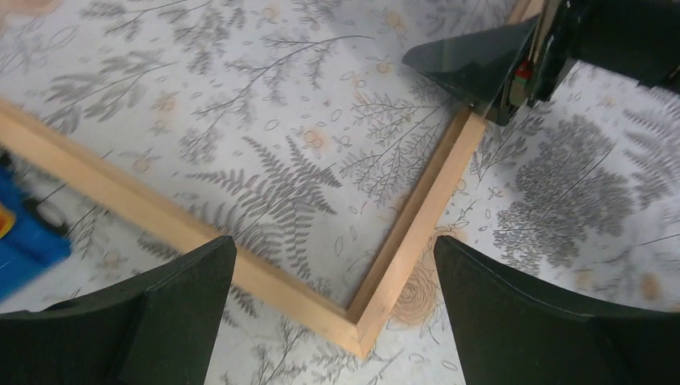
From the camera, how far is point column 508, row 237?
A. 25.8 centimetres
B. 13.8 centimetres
A
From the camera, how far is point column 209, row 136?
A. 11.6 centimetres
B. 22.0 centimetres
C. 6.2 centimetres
B
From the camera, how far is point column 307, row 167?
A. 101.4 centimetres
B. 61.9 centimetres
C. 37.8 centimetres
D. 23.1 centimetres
D
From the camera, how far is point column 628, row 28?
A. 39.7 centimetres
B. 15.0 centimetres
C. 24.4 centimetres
B
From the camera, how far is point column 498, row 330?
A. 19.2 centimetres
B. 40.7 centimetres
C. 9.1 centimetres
C
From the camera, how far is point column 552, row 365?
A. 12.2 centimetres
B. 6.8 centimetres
B
